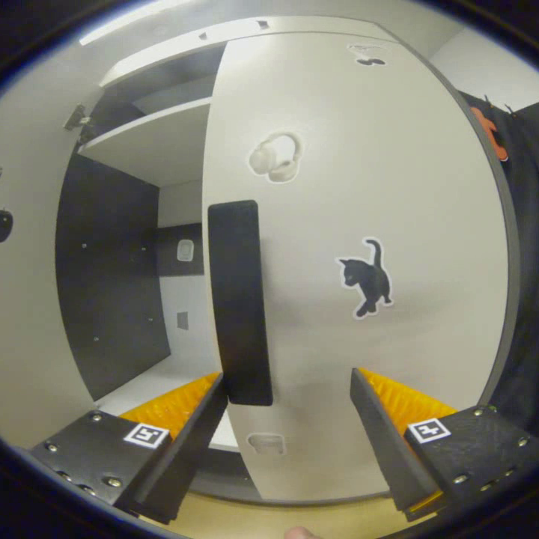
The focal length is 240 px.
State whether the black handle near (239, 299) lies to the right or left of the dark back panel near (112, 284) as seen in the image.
right
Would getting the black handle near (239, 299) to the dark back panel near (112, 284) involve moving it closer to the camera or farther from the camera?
farther
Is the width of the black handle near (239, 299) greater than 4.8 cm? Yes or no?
No
